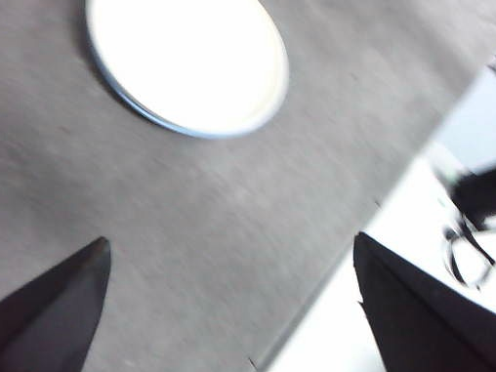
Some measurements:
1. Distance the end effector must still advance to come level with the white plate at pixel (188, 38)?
Approx. 360 millimetres.
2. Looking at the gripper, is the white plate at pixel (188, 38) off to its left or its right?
Left.
